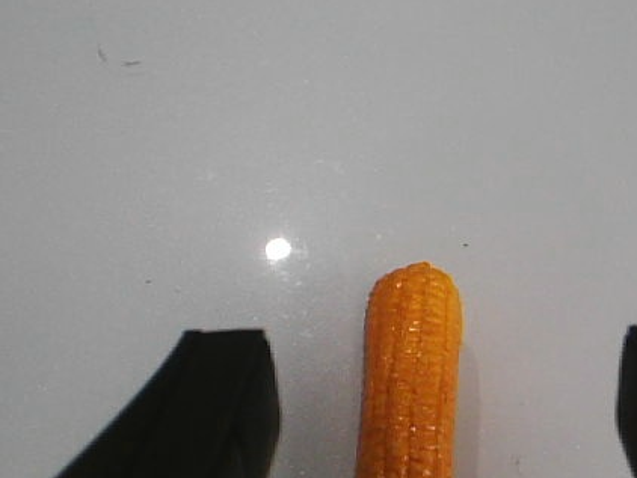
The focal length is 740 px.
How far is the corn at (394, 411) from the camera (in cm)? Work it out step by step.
Actual span ~ 3.9 cm
Opposite edges: (361, 409), (455, 415)
Span in the image = sqrt((455 - 361)**2 + (415 - 409)**2) = 94 px
Distance from the camera = focal length * actual span / span in the image = 740 * 3.9 / 94 = 30.7 cm
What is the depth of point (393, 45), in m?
0.48
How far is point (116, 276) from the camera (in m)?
0.38
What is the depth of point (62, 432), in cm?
33.4
